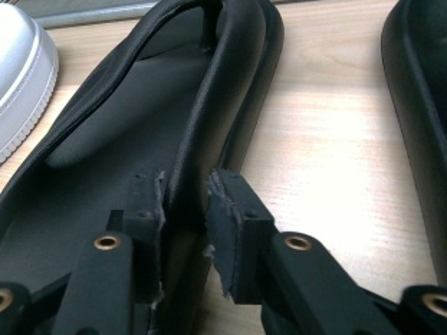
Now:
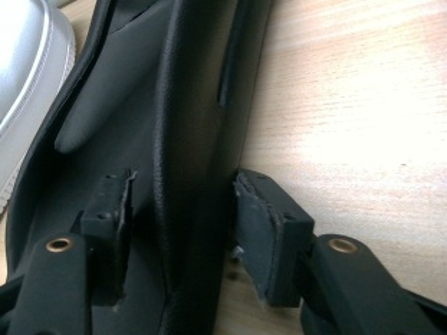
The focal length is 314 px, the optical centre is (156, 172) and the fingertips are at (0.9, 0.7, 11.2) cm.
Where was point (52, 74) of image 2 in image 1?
[30, 95]
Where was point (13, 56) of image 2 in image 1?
out of view
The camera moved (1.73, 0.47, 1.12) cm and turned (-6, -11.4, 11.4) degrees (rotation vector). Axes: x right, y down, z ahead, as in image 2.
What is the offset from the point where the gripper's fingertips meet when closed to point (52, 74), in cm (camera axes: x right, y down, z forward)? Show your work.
Match in image 1: (30, 95)
Lens distortion: small
With the camera's turn undone = (30, 95) rotated by (6, 11.4, -11.4) degrees = (80, 85)
Shift in x = 80 - 52 = 28 px
Pixels from centre = 80 - 156 = -76 px
Depth = (focal length × move right - pixels from centre × move ahead) / shift = (314 × 1.73 - (-76) × 1.12) / 28 = (543.22 - (-85.12)) / 28 = 628.34 / 28 = 22.4 cm
Right of the camera = (x - centre x) × depth / focal length = (52 - 156) × 22.4 / 314 = -7.4 cm
Down from the camera = (y - centre y) × depth / focal length = (74 - 172) × 22.4 / 314 = -7.0 cm
From the fingertips = (right, down, depth) - fingertips = (-7.4, -7.0, 22.4) - (0.9, 0.7, 11.2) = (-8.3, -7.7, 11.2) cm
Would closing now pinch that exact spot? no
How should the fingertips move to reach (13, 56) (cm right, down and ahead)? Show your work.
Match in image 1: out of view, so can't triangulate
Estimated depth ≈ 20.5 cm
Right of the camera = (x - centre x) × depth / focal length = (13 - 156) × 20.5 / 314 = -9.3 cm
Down from the camera = (y - centre y) × depth / focal length = (56 - 172) × 20.5 / 314 = -7.6 cm
From the fingertips = (right, down, depth) - fingertips = (-9.3, -7.6, 20.5) - (0.9, 0.7, 11.2) = (-10.2, -8.3, 9.3) cm
Would closing now pinch that exact spot? no
